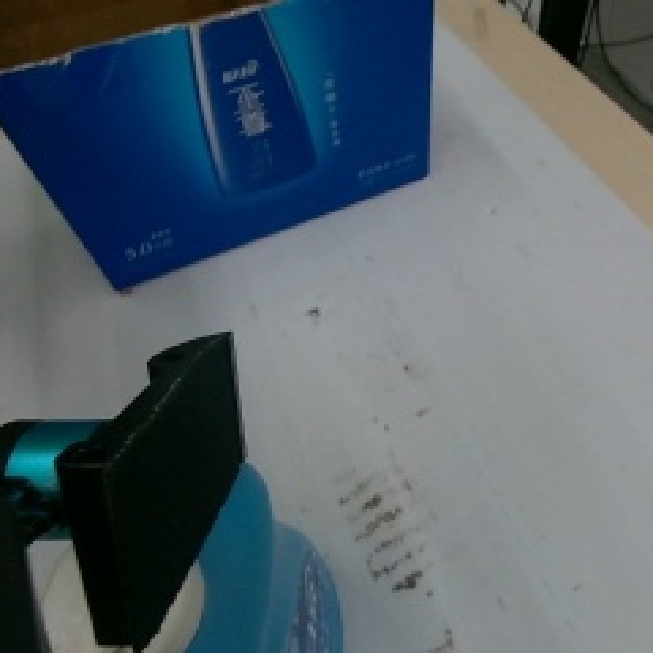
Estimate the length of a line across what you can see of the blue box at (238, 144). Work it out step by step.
Physical span ~ 25.7 cm
Edges: (14, 144), (428, 144)
Apparent span = 428 - 14 = 414 px
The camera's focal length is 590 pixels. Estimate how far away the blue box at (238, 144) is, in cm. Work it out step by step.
Distance from the camera = focal length * physical span / apparent span = 590 * 25.7 / 414 = 36.6 cm
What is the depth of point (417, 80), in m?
0.391
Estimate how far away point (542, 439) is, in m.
0.342
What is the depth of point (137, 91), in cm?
31.3
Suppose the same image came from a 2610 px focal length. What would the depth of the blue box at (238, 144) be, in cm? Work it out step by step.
Distance from the camera = focal length * physical span / apparent span = 2610 * 25.7 / 414 = 162.0 cm
